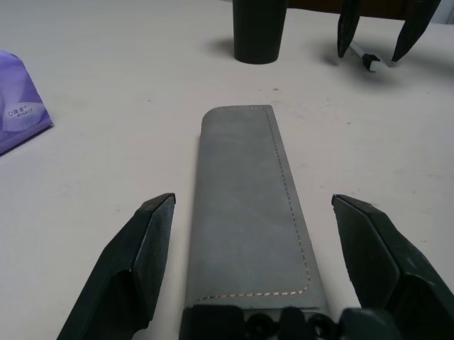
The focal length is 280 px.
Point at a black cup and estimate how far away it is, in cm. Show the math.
Pixel: (259, 19)
Opposite edges: (234, 32), (281, 32)
Span in pixels = 281 − 234 = 47 px
Real span ≈ 5.9 cm
Depth = focal length × real span ÷ span in pixels = 280 × 5.9 ÷ 47 = 35.1 cm
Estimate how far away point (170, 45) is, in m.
0.41
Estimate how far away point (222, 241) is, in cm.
12.6
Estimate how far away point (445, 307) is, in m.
0.06
